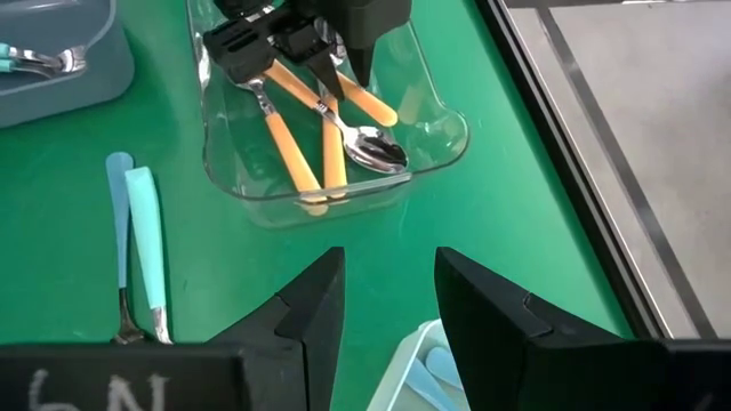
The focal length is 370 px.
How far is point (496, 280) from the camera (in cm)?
8.3
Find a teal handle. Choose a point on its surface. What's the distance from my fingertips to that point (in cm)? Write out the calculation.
Where the fingertips would meet: pixel (399, 266), depth ≈ 10.9 cm
Teal handle: pixel (141, 183), depth ≈ 28.6 cm
Forward = object depth − fingertip depth = 28.6 − 10.9 = 17.7 cm
Right of the fingertips ≈ -18.2 cm
Down from the fingertips ≈ -3.4 cm
Straight-line distance = √(forward² + right² + down²) = √(17.7² + (-18.2)² + (-3.4)²) = 25.6 cm
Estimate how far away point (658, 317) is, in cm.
33.4
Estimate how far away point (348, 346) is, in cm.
28.9
